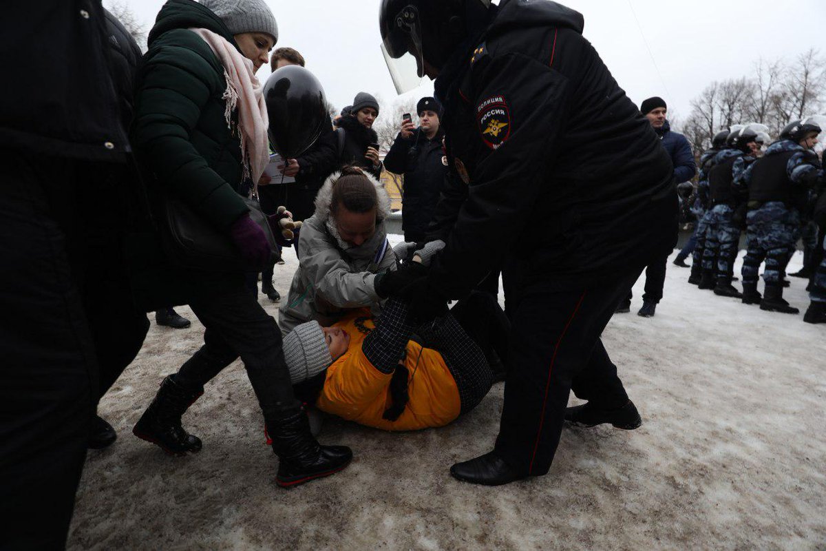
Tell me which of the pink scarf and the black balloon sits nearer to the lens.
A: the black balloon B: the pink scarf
B: the pink scarf
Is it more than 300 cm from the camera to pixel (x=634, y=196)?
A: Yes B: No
B: No
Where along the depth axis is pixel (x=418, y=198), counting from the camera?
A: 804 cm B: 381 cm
B: 381 cm
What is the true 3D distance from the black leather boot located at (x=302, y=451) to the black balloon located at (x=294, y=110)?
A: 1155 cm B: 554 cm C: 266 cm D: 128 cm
D: 128 cm
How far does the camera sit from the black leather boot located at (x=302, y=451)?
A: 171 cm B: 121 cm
A: 171 cm
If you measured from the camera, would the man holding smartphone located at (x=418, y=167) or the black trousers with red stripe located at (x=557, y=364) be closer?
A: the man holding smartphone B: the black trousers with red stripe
B: the black trousers with red stripe
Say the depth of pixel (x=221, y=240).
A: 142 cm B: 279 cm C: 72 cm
A: 142 cm
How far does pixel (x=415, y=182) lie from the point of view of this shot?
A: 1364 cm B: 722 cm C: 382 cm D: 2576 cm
C: 382 cm
